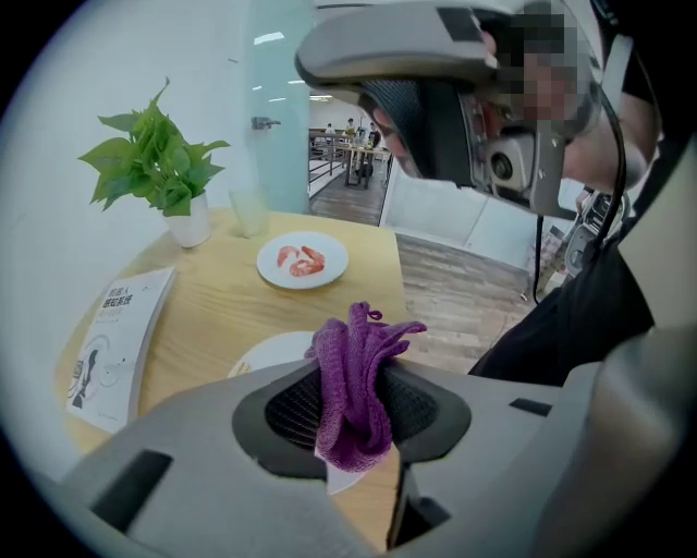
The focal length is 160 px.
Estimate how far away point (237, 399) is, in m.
0.05
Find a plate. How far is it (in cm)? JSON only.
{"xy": [334, 254], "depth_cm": 28.0}
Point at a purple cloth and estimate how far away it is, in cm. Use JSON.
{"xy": [356, 419], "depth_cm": 7.8}
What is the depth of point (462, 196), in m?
1.46
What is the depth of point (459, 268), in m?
1.55
